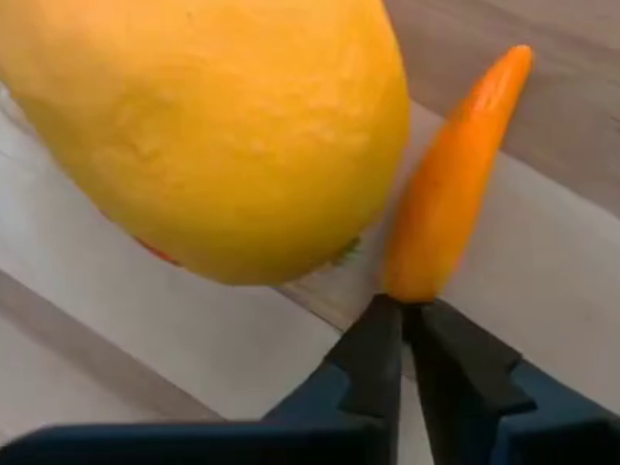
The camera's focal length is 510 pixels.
<question>Of the lemon at <187, 97> and the small carrot at <449, 179>, which lies nearer to the camera?</question>
<answer>That would be the lemon.</answer>
<question>How far is the lemon at <187, 97> from the small carrot at <449, 179>? Round it.</question>
<answer>approx 0.05 meters</answer>
<question>Tell me how far into the scene the point at <409, 433> sits, measured from the camera. Round it.</question>
<answer>I'd say 0.11 meters.</answer>
<question>What's the depth of the point at <20, 27> in this frame? Round it.</question>
<answer>0.07 meters.</answer>
